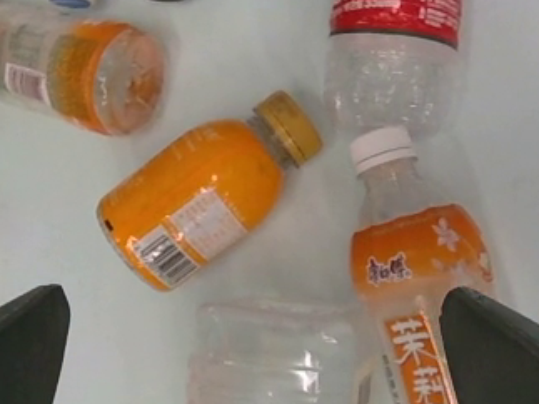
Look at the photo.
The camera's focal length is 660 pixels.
If the orange tea bottle located at (89,72) tows the stubby orange-filled bottle located at (211,187) behind it, which way is the pair heading in the image, left or right? left
Left or right: which direction should I push the orange tea bottle located at (89,72) to widen its gap from the photo's centre line? left
